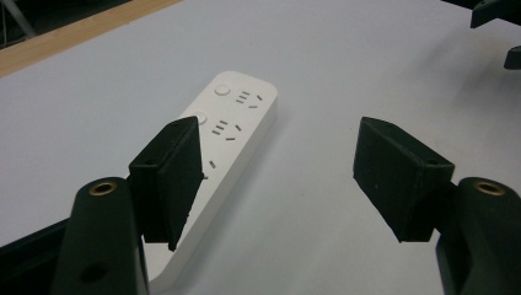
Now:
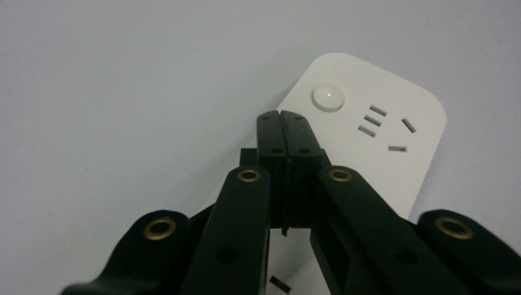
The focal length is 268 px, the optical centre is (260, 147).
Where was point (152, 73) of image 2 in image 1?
[134, 93]
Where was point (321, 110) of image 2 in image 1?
[218, 95]
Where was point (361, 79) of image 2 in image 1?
[239, 81]
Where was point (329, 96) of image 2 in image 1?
[223, 89]
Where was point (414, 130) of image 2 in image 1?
[261, 99]
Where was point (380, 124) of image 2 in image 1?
[246, 98]
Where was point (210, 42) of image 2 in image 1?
[167, 75]
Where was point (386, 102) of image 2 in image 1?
[249, 89]
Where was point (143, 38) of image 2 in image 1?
[127, 76]
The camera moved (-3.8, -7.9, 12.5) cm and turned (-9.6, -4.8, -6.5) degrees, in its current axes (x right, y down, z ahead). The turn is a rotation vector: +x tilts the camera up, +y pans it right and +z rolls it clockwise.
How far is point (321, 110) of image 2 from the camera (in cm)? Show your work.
Same point in image 1: (218, 95)
Lens distortion: small
With the camera's turn undone = (218, 95) rotated by (9.6, 4.8, 6.5) degrees = (248, 44)
Shift in x = 248 − 321 = -73 px
Pixels from centre = 248 − 260 = -12 px
Depth = (focal length × move right − pixels from centre × move ahead) / shift = (268 × (-3.8) − (-12) × 12.5) / (-73) = (-1018.4 − (-150)) / (-73) = -868.4 / (-73) = 11.9 cm
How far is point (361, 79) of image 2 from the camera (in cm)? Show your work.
Same point in image 1: (239, 81)
Lens distortion: small
With the camera's turn undone = (239, 81) rotated by (9.6, 4.8, 6.5) degrees = (272, 30)
Shift in x = 272 − 361 = -89 px
Pixels from centre = 272 − 260 = 12 px
Depth = (focal length × move right − pixels from centre × move ahead) / shift = (268 × (-3.8) − 12 × 12.5) / (-89) = (-1018.4 − 150) / (-89) = -1168.4 / (-89) = 13.1 cm
